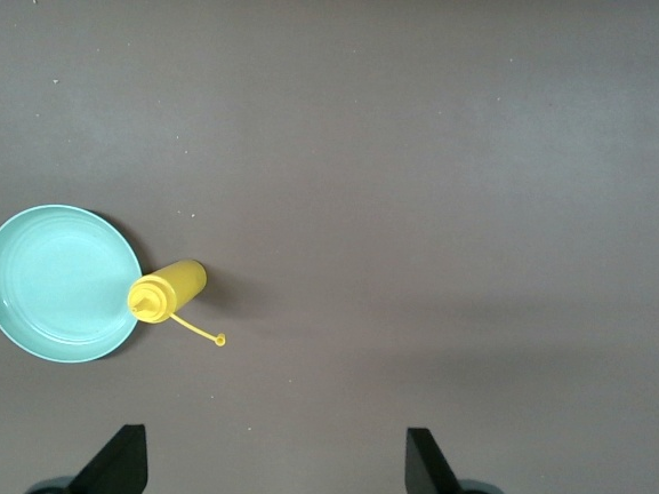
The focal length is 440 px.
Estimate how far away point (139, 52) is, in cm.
51.9
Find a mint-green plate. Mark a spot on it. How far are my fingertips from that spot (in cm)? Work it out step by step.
Where the fingertips would meet: pixel (280, 437), depth ≈ 16.4 cm
Mint-green plate: pixel (59, 268), depth ≈ 55.7 cm
Ahead = object depth - fingertip depth = 55.7 - 16.4 = 39.3 cm
Right of the fingertips ≈ -30.7 cm
Down from the fingertips ≈ -7.0 cm
Straight-line distance = sqrt(ahead^2 + right^2 + down^2) = sqrt(39.3^2 + (-30.7)^2 + (-7.0)^2) = 50.4 cm
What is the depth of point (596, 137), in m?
0.537
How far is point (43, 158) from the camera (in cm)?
54.0
